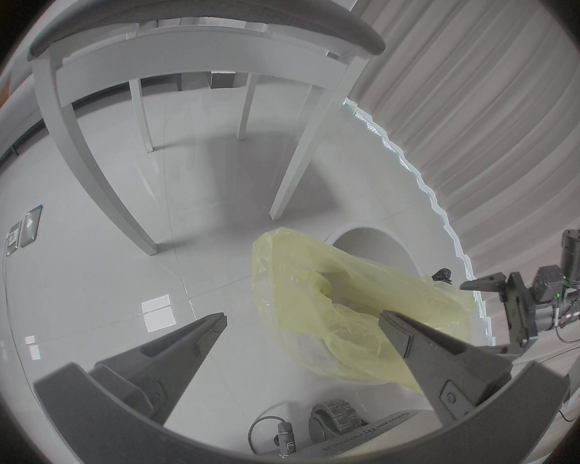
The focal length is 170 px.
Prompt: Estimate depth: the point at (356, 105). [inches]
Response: Roughly 48.9 in from the viewpoint.

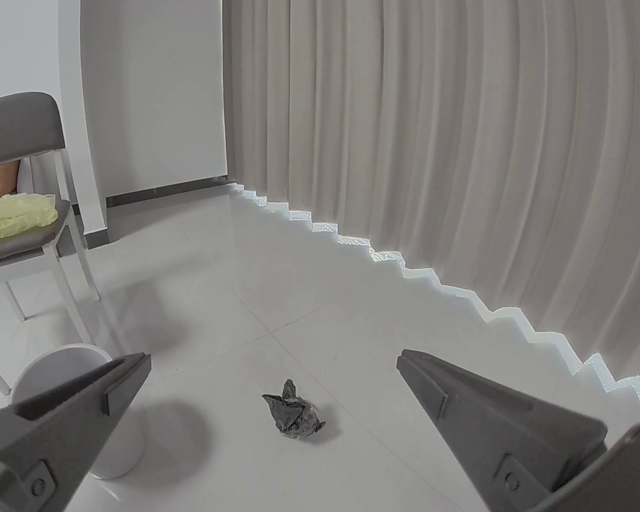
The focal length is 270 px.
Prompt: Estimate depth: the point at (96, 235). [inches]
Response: Roughly 44.7 in from the viewpoint.

